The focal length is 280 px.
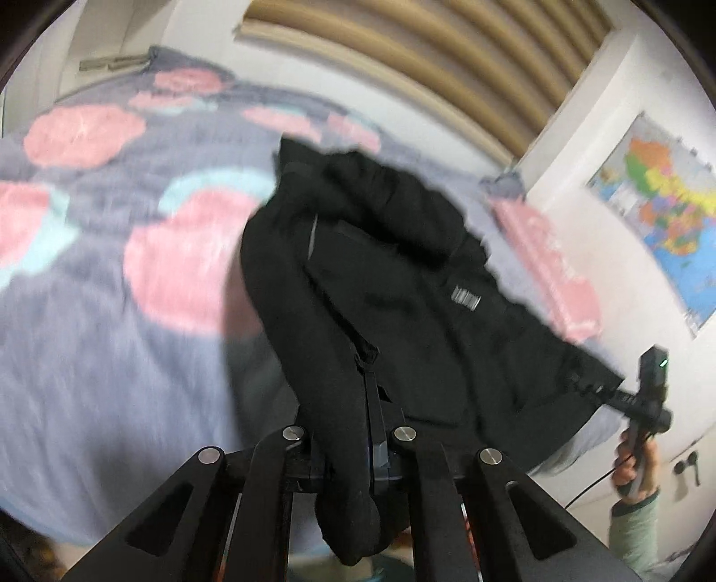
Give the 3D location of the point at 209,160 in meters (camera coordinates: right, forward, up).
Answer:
(-0.224, 0.351, 0.228)

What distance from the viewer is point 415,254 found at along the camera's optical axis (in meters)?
0.40

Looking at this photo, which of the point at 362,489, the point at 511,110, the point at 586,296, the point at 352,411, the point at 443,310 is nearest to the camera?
the point at 362,489

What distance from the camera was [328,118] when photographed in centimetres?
81.4

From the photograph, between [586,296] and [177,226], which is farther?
[586,296]

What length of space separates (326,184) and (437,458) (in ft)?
1.24

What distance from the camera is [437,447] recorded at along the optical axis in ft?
0.24

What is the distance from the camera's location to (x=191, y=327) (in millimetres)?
189

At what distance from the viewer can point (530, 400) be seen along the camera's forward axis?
0.31m

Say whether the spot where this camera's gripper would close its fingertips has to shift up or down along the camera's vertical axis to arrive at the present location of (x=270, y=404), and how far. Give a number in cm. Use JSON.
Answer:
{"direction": "down", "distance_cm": 3.5}

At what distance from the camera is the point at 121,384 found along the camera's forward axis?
0.435 ft

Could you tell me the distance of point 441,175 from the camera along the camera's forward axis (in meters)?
1.03

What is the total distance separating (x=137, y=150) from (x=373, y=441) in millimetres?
516

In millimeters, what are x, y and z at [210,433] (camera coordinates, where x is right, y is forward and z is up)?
(-90, 148, -82)

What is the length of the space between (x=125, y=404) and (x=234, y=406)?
0.08 m

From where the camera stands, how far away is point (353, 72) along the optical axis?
79.6 centimetres

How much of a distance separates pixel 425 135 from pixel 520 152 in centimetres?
54.4

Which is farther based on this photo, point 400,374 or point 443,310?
point 443,310

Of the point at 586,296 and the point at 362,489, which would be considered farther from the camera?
the point at 586,296

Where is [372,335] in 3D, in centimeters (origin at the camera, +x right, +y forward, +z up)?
(1.9, 25.9, -2.8)

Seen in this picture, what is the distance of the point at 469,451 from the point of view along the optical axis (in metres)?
0.07

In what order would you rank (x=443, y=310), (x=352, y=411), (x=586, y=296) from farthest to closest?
(x=586, y=296)
(x=443, y=310)
(x=352, y=411)

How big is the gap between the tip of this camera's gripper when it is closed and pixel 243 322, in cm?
12.3

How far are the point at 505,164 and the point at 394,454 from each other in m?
1.53

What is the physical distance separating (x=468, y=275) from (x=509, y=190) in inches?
38.89

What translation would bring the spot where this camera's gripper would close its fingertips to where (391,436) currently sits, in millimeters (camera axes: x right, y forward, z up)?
(13, -49, -7)

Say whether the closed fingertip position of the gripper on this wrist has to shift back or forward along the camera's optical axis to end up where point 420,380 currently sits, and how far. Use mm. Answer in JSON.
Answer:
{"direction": "forward", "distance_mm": 123}
